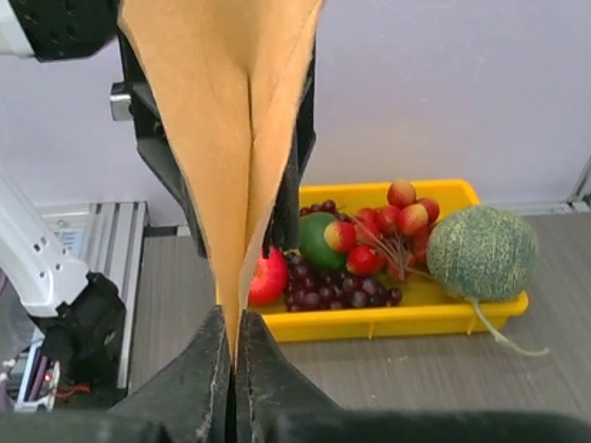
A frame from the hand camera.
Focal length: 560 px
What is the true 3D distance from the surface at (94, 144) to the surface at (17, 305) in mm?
Around 256 millimetres.
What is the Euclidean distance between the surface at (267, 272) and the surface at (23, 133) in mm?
Around 416 millimetres.
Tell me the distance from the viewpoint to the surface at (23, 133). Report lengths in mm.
Around 780 millimetres.
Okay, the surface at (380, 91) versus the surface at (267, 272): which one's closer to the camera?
The surface at (267, 272).
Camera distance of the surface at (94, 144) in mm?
Around 807 millimetres.
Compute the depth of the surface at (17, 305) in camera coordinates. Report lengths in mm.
Around 723 millimetres.
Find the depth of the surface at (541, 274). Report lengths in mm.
Around 800 millimetres.
